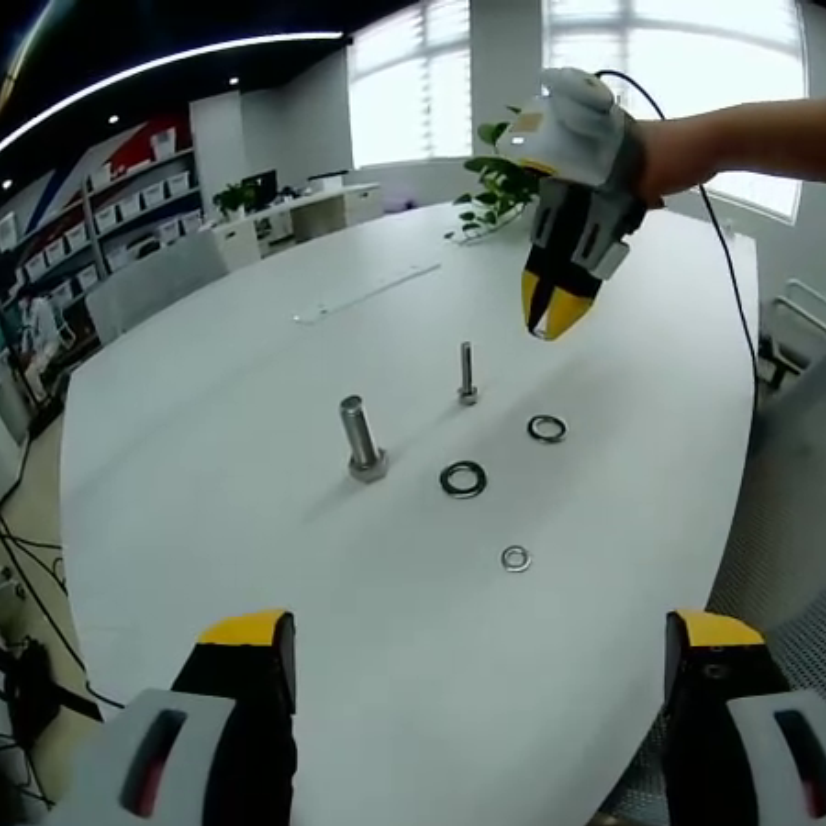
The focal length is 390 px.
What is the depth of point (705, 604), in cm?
20.5
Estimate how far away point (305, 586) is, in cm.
22.5
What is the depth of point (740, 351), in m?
0.446
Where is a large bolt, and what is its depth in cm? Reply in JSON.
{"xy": [368, 459], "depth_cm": 28.3}
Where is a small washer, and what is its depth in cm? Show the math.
Pixel: (474, 487)
Edges: (439, 479), (485, 479)
Size in the image = 485 − 439 = 46 px
Actual size ≈ 3.4 cm
Distance = focal length × actual size ÷ size in the image = 390 × 3.4 ÷ 46 = 28.8 cm
